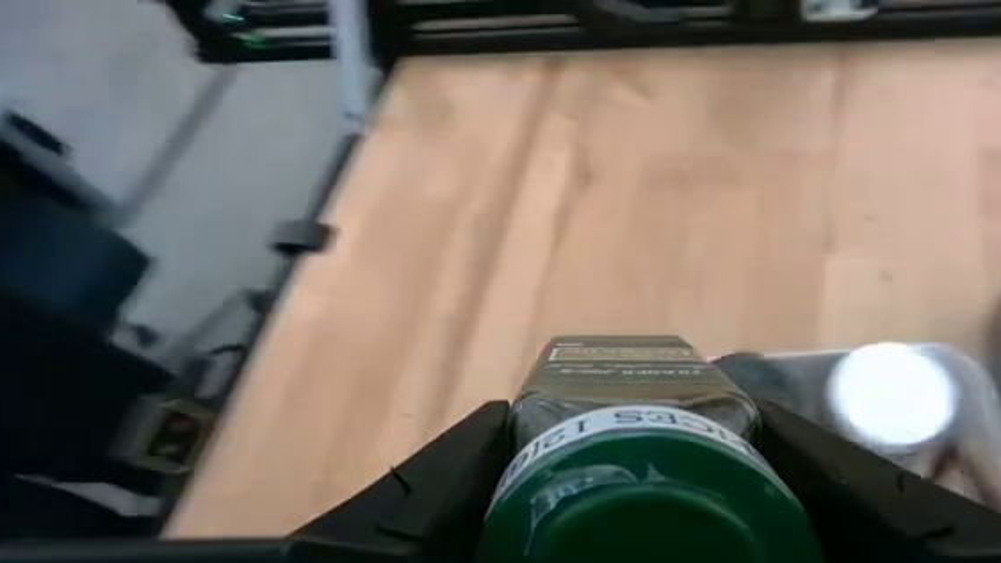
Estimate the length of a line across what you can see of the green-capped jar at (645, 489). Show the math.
Actual size ≈ 3.7 cm
Edge pixels: (496, 489), (789, 489)
Size in the image = 789 - 496 = 293 px
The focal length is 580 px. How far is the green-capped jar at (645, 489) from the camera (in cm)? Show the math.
Distance from the camera = focal length · actual size / size in the image = 580 · 3.7 / 293 = 7.3 cm
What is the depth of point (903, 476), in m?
0.073
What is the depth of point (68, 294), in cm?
101.5
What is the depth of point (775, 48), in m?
0.496
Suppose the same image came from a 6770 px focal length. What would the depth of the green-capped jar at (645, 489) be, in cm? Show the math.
Distance from the camera = focal length · actual size / size in the image = 6770 · 3.7 / 293 = 85.5 cm
